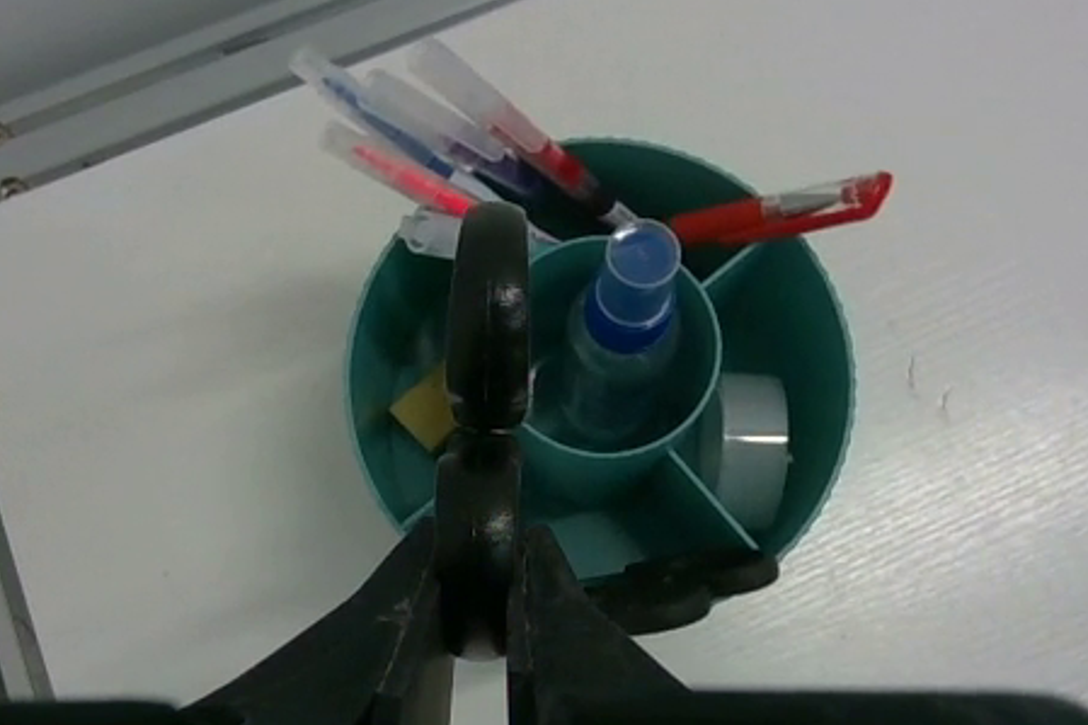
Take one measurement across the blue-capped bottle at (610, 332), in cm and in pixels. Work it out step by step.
Physical size ≈ 2.9 cm
Edges: (568, 325), (678, 344)
Size in the image = sqrt((678 - 568)^2 + (344 - 325)^2) = 112 px
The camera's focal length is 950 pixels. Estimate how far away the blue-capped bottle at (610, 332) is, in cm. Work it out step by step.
Distance from the camera = focal length * physical size / size in the image = 950 * 2.9 / 112 = 24.6 cm
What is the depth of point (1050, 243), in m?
0.38
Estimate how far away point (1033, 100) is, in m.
0.39
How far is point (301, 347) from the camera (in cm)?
37.8
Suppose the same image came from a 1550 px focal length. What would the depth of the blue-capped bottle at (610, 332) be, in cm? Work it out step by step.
Distance from the camera = focal length * physical size / size in the image = 1550 * 2.9 / 112 = 40.1 cm
